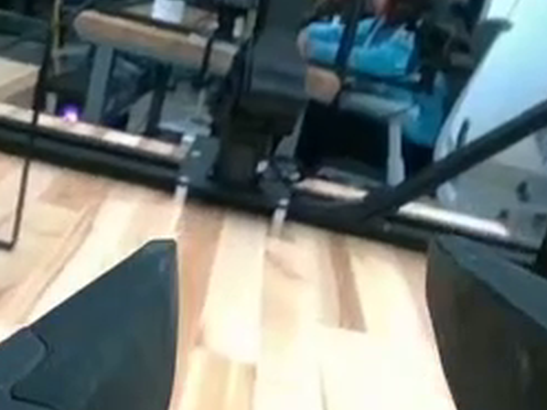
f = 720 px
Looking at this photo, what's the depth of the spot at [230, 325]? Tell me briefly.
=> Relative to the camera, the spot at [230, 325] sits at a depth of 53.9 centimetres.
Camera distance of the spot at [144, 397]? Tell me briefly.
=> The depth of the spot at [144, 397] is 8.3 centimetres.
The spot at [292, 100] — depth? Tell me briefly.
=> The spot at [292, 100] sits 73.4 centimetres from the camera.
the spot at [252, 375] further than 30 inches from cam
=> no
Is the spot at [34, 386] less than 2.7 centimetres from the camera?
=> no
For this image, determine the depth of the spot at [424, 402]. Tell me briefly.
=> The camera is separated from the spot at [424, 402] by 50.6 centimetres.
